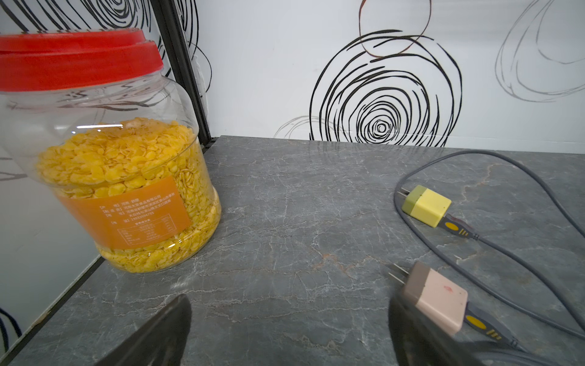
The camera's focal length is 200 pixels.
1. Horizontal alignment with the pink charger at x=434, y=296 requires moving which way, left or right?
right
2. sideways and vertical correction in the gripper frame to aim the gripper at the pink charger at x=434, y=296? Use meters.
right by 0.13 metres, then down by 0.07 metres
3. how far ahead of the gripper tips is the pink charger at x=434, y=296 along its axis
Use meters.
about 0.06 metres
